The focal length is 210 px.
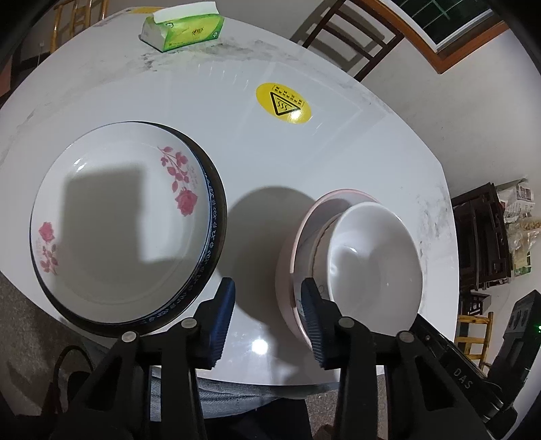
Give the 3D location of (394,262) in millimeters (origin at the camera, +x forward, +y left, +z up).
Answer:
(174, -120, -31)

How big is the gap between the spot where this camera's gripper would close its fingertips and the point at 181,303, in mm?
69

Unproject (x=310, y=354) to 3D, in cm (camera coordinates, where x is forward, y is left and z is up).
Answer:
(20.3, -4.7, -14.1)

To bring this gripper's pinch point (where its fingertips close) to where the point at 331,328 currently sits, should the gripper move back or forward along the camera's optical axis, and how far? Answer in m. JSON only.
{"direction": "back", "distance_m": 0.055}

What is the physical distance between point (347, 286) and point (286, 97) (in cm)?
30.0

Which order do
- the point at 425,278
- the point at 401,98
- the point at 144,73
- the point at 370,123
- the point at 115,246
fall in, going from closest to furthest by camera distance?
1. the point at 115,246
2. the point at 144,73
3. the point at 425,278
4. the point at 370,123
5. the point at 401,98

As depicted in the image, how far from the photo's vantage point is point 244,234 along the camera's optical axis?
0.684ft

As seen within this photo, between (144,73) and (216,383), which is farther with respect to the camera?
(144,73)

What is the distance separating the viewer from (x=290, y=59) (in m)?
0.351

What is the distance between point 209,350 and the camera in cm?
6.6

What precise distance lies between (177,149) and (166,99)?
0.121 meters

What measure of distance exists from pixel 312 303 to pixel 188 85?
308mm

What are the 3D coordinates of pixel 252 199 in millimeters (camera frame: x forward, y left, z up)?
(222, 18, 33)

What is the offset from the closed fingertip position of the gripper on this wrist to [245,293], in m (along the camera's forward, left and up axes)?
(0.063, 0.023, -0.026)

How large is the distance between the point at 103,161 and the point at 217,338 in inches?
7.52

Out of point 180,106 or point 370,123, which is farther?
point 370,123

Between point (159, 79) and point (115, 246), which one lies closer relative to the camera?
point (115, 246)

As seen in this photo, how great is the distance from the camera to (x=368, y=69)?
0.713m

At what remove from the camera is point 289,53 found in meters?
0.357

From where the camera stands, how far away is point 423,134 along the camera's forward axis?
108.3 centimetres

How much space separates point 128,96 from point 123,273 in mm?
228

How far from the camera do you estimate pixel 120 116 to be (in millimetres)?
178

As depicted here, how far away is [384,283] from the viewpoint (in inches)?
6.91

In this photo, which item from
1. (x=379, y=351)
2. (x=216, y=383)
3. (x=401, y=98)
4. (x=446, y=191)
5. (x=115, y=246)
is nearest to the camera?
(x=379, y=351)

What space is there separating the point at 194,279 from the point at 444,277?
22.52 inches

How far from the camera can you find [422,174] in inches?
18.06

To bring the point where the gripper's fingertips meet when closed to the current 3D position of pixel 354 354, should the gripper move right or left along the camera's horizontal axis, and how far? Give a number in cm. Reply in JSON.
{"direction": "right", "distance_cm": 2.9}
